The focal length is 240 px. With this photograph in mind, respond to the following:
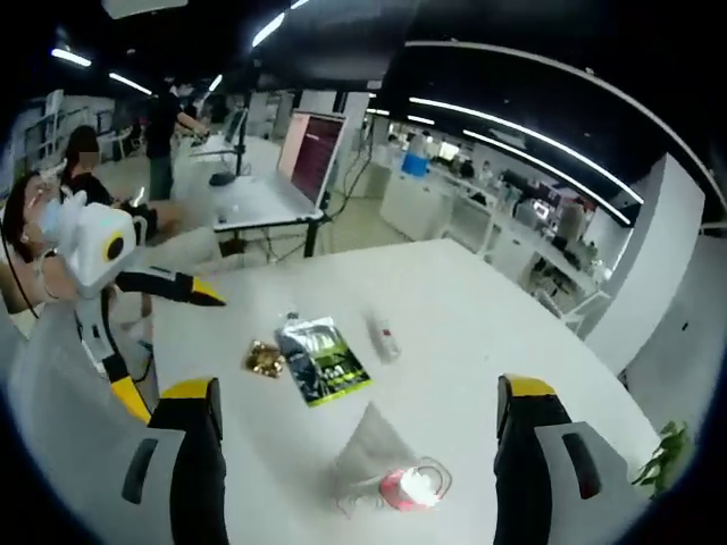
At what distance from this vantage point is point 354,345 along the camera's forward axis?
0.438 meters

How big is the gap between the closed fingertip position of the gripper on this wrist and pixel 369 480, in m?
0.141

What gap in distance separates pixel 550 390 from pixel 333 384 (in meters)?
0.336

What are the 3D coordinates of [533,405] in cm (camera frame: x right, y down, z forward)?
(6.6, 5.0, 6.4)

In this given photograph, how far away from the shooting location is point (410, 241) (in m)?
2.853

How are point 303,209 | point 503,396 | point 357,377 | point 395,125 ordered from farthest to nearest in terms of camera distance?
point 395,125 → point 303,209 → point 357,377 → point 503,396

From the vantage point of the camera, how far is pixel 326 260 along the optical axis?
2.157 ft

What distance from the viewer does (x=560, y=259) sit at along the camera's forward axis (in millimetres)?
1911

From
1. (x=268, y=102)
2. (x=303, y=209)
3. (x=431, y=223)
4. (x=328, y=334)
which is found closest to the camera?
(x=328, y=334)

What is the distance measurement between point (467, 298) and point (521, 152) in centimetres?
514.1

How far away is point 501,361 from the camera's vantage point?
48.6cm

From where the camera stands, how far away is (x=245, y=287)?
481mm

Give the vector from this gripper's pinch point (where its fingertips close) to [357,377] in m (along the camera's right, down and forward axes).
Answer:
(-0.014, 0.117, 0.249)

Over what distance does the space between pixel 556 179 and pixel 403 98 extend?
374.5cm

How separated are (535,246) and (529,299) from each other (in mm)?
1441

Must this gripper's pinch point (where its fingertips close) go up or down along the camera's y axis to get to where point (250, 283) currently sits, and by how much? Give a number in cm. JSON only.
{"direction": "up", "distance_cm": 3.6}

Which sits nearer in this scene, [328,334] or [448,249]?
[328,334]

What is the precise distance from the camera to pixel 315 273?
0.596m

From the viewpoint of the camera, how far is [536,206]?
358.6cm

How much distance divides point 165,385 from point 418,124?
5.839m

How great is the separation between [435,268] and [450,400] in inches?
19.96

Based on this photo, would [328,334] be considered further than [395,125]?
No

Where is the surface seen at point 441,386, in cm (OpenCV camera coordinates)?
(15.5, 21.1, 39.9)

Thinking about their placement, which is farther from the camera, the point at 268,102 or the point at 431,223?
the point at 268,102

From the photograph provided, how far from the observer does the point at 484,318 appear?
0.620m

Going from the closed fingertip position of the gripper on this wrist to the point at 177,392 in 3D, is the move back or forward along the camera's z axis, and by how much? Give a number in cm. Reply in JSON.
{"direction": "back", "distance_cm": 5.7}

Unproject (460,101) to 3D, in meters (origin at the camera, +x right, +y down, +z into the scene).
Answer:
(2.020, -3.437, 3.564)
